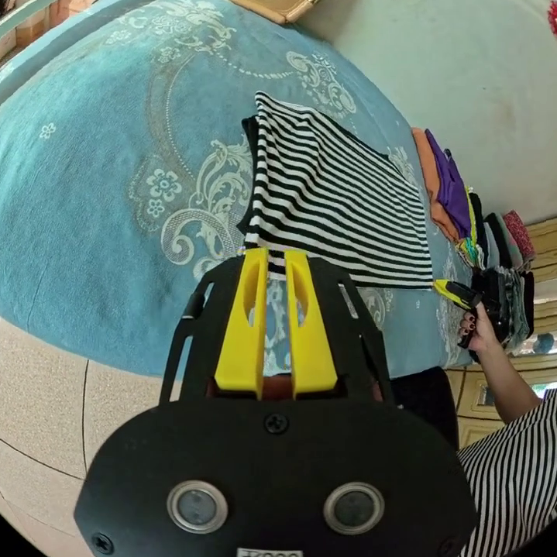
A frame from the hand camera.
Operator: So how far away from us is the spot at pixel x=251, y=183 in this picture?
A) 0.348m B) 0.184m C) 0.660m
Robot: A
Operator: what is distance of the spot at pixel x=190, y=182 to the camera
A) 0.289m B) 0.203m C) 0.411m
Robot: A
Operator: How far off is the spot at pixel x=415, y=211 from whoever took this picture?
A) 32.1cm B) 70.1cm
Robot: B
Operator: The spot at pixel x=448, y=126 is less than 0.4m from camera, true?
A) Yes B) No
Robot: B
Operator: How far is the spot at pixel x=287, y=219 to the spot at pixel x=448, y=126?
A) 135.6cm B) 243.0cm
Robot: A
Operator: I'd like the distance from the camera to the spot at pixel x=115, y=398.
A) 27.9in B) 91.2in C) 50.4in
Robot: A
